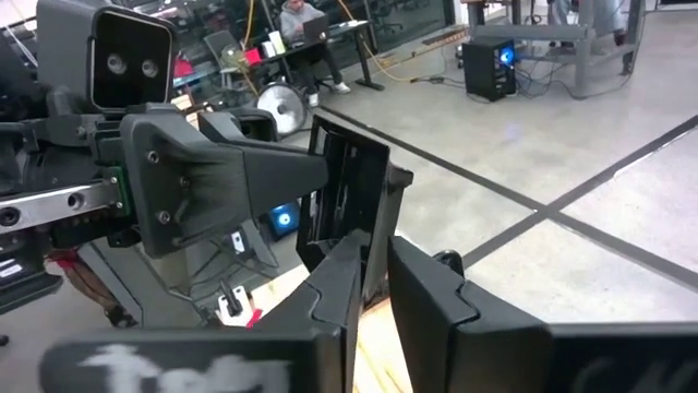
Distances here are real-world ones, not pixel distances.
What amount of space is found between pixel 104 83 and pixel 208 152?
67mm

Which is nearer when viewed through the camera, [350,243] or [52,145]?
[350,243]

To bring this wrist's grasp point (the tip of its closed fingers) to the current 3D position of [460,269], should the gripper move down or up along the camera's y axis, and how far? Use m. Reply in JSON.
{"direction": "down", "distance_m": 0.110}

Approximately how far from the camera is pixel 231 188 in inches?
5.71

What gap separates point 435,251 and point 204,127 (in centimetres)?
184.4

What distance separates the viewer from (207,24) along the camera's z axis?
4.169 m

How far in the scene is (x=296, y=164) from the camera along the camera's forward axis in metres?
0.142

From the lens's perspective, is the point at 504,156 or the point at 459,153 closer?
the point at 504,156

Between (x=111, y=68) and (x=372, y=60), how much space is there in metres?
5.430

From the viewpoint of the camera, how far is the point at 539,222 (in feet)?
6.113

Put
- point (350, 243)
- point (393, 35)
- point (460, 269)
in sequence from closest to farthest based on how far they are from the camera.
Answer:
point (350, 243) → point (460, 269) → point (393, 35)

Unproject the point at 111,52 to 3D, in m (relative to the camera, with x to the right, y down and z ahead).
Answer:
(-0.106, -0.063, 0.158)

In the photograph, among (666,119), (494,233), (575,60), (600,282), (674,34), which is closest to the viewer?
(600,282)

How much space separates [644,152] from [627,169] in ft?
0.781

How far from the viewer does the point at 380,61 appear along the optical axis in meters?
5.269

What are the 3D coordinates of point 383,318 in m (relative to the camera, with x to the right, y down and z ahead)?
(0.058, 0.199, 0.568)

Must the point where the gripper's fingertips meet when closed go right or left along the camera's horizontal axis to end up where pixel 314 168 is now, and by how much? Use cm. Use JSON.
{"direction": "left", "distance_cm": 2.4}

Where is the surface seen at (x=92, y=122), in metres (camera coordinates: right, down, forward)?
(-0.108, -0.030, 0.149)

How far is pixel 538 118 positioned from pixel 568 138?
0.441 metres

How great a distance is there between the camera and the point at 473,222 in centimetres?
201.3

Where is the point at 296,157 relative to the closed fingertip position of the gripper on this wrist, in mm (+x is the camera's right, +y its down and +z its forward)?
(-31, -33, 33)

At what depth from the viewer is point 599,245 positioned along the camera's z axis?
163.1 centimetres

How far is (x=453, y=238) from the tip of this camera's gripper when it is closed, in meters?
1.934

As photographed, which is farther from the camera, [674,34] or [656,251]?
[674,34]

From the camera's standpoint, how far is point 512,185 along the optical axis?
2.210 metres

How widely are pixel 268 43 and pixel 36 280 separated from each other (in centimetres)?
432.0

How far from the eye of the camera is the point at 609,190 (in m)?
1.916
